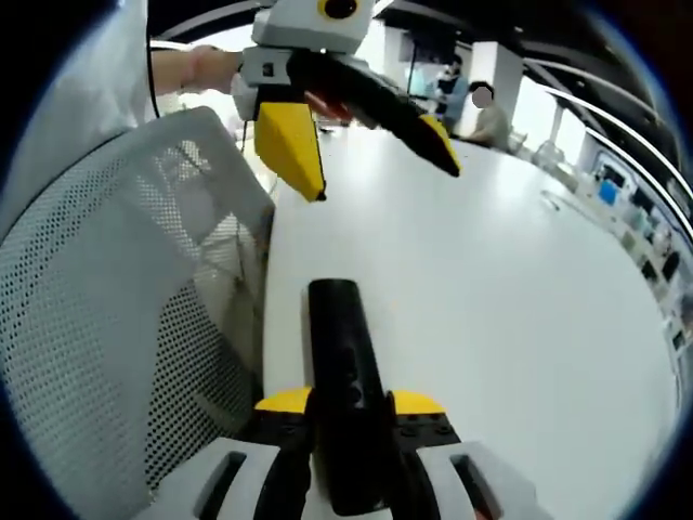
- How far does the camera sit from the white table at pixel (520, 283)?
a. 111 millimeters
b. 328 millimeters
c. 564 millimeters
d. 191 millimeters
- d
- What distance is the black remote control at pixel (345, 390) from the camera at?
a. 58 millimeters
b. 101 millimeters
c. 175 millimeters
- b
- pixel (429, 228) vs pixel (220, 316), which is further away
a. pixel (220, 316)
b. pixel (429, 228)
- b
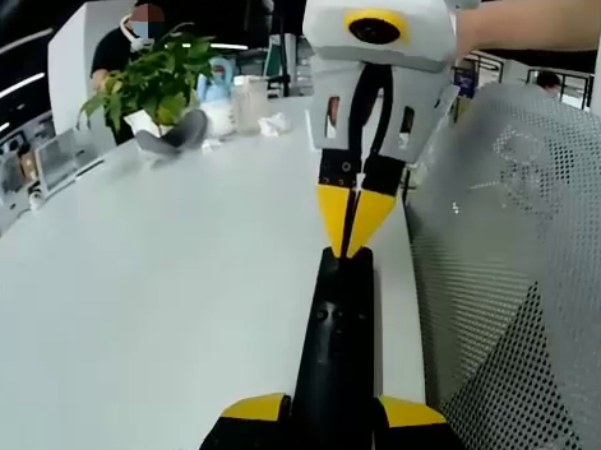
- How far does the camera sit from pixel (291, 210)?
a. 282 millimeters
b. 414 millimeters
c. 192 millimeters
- a
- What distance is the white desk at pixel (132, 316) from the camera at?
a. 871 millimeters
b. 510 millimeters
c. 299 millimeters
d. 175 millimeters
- d
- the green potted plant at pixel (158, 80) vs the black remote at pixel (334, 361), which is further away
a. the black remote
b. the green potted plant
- b
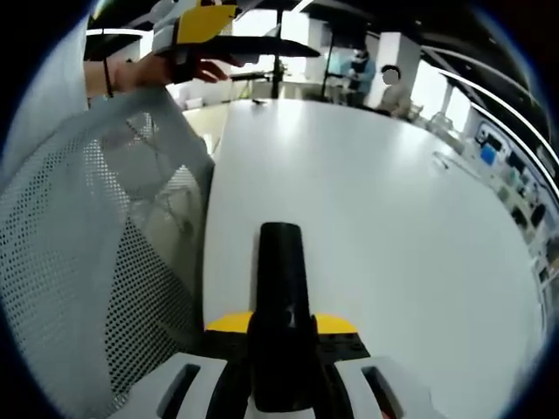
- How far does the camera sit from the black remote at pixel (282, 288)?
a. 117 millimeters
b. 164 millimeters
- a
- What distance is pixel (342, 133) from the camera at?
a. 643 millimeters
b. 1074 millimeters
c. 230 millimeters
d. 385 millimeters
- d
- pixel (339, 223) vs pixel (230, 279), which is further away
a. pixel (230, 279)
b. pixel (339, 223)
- b
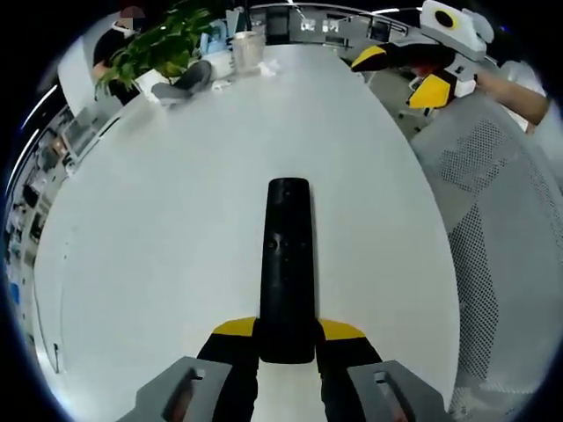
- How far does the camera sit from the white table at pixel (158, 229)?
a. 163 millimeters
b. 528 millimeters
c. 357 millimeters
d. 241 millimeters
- a
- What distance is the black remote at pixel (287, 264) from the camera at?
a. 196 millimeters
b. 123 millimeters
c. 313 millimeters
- b
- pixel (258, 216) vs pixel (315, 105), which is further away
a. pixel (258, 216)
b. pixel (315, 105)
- b
